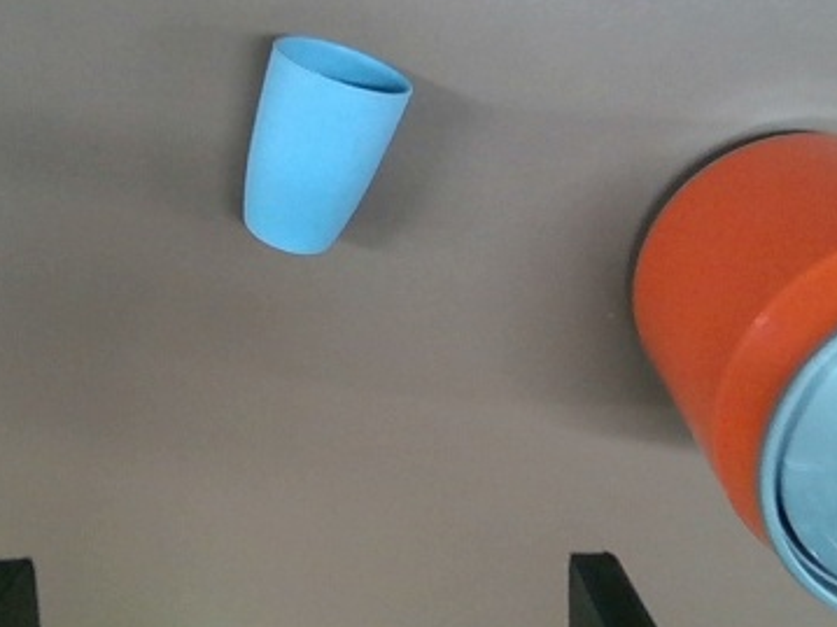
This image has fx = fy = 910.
Question: Quick one: depth of the cup seen at 329,110? Tell me briefly.
Answer: About 45.4 centimeters from the camera.

Question: Width across the cup seen at 329,110, please. Tell me briefly.
Answer: Maybe 6.8 centimeters.

Question: What is the maximum extent of the cup seen at 329,110? Answer in a sentence.
Answer: That's around 12.0 centimeters.

